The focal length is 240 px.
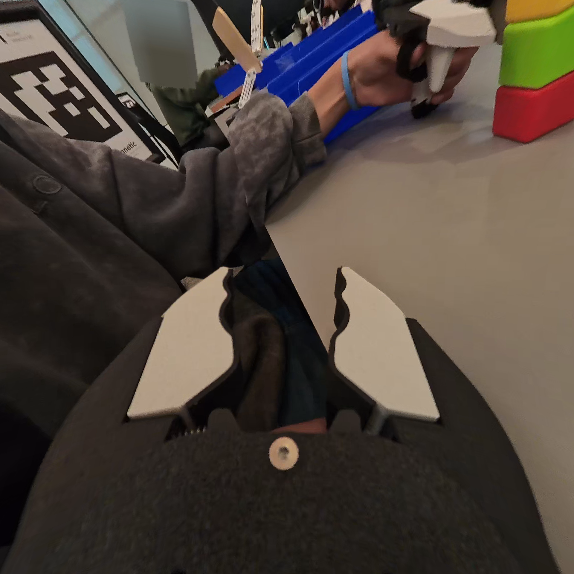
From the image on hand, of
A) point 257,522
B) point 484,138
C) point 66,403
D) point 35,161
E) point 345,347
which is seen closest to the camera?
point 257,522

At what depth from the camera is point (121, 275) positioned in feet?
0.966

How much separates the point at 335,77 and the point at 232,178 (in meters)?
0.188

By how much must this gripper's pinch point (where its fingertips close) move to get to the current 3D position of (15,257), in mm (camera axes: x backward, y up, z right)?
(-71, 17, -241)

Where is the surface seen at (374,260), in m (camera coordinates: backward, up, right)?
(-0.213, 0.023, 0.078)

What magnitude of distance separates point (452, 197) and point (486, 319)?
4.98 inches

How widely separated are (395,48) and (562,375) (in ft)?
1.078

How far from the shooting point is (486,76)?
319 millimetres

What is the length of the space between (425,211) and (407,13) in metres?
0.185

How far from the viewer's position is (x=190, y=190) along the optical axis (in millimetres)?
334

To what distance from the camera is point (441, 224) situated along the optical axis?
8.06 inches

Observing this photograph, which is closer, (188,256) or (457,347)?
(457,347)

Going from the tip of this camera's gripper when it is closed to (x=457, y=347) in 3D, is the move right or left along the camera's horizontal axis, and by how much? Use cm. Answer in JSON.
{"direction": "right", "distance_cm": 10.2}

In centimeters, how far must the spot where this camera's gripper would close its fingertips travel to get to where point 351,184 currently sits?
22.3

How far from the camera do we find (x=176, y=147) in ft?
6.969

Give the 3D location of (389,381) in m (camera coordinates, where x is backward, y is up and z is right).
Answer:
(-0.068, -0.027, 0.029)

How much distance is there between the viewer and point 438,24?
201mm

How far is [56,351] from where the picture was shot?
21.2cm

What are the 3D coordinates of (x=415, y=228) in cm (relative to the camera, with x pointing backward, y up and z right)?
(-21.4, 5.2, 11.4)

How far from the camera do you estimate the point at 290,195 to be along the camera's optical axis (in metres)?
0.370

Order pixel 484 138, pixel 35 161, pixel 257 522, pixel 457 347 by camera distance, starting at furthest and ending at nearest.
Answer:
pixel 35 161 → pixel 484 138 → pixel 457 347 → pixel 257 522

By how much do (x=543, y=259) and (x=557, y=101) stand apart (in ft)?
0.478

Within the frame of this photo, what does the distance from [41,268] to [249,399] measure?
0.794 feet

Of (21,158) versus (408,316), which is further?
(21,158)

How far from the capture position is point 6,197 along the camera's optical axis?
0.741ft

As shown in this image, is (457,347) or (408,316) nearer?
(457,347)

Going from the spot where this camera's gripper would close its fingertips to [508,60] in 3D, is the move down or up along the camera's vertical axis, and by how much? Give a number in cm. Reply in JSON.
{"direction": "up", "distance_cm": 17.5}
